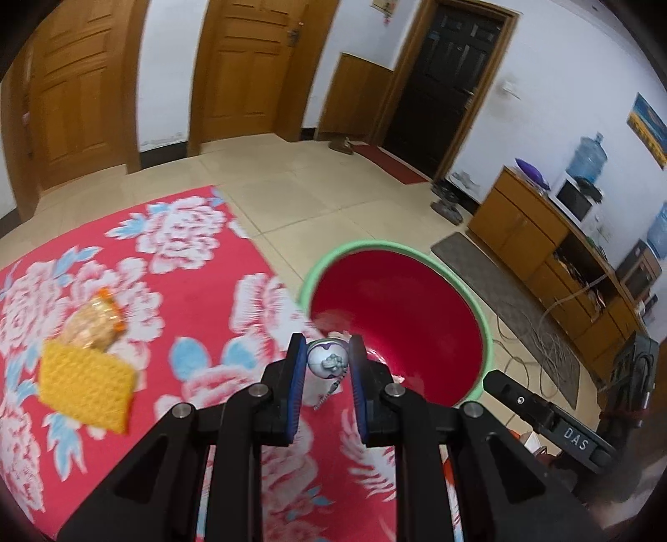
For this image, determine the depth of the point at (328, 360). Answer in centimetres. Digits only.
=> 11.2
Is the spot at (252, 117) at a shallower depth than the spot at (200, 394)?
=> no
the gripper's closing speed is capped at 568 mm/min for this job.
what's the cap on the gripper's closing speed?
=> it's capped at 568 mm/min.
Where along the depth axis is the red flowered cloth at (188, 267), counting from the camera? Answer in centimetres. Digits only.
=> 23.0
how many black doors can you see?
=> just one
Less than 9 centimeters from the camera: is that where the spot at (120, 297) is?
=> no
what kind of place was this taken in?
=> it looks like a room in a home, with tiled floors and several doors.
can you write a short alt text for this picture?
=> a gripper holds a small shiny round object above a red floral tablecloth, next to a red bin with a green rim.
